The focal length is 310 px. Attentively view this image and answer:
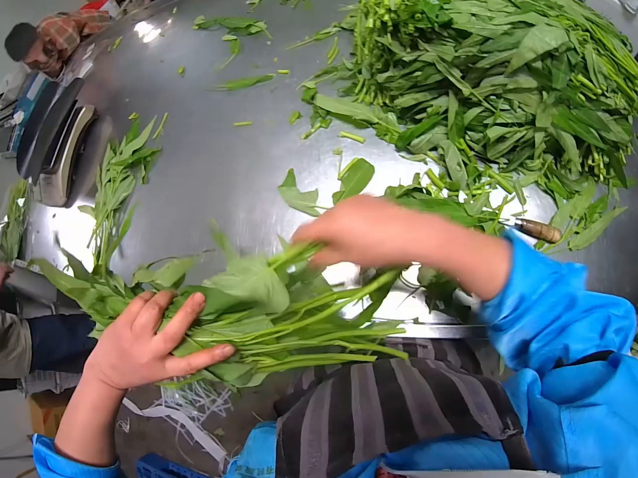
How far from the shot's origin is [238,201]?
58.9cm

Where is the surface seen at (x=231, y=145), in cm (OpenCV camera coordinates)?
(-18.7, -19.9, 62.6)

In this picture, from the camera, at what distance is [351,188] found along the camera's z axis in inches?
21.37

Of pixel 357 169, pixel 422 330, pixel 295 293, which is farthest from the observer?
pixel 357 169

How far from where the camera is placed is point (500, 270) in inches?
9.45

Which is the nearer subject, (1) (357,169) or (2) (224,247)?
(2) (224,247)

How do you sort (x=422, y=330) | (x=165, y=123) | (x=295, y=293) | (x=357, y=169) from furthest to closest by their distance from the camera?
(x=165, y=123) > (x=357, y=169) > (x=422, y=330) > (x=295, y=293)

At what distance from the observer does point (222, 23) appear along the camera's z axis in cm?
73.1

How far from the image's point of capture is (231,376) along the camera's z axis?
26.2cm

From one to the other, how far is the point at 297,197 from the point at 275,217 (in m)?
0.05

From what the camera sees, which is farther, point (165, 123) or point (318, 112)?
point (165, 123)

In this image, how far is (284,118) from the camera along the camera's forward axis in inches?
23.75

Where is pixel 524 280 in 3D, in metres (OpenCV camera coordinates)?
(0.176, 0.036, 0.222)

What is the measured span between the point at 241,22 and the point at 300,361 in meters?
0.87

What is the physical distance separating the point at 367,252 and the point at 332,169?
12.51 inches

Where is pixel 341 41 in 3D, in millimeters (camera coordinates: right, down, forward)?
(49, -470, 631)

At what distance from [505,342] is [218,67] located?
0.83 metres

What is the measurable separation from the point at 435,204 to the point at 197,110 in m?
0.58

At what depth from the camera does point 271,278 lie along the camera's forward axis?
11.46 inches

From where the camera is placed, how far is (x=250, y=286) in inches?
10.98

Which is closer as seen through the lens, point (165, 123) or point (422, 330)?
point (422, 330)

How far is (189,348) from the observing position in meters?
0.25

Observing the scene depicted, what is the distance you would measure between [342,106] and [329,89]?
64 mm
